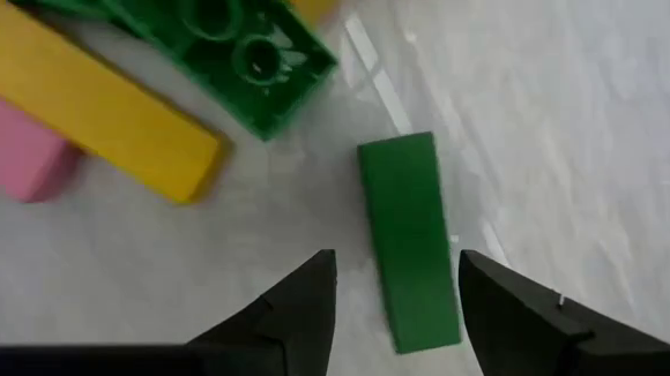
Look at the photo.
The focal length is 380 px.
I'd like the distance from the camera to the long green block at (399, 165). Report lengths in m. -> The camera sees the long green block at (399, 165) at a depth of 0.120 m.
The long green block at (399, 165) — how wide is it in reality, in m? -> To grasp the long green block at (399, 165), the gripper must open about 0.024 m.
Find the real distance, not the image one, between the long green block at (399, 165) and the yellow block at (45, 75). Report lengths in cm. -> The segment joining the long green block at (399, 165) and the yellow block at (45, 75) has a length of 10.6 cm.
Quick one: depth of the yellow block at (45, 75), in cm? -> Along the camera's viewing axis, the yellow block at (45, 75) is 10.7 cm out.
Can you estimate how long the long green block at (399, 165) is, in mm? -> The object referred to as the long green block at (399, 165) is roughly 73 mm long.
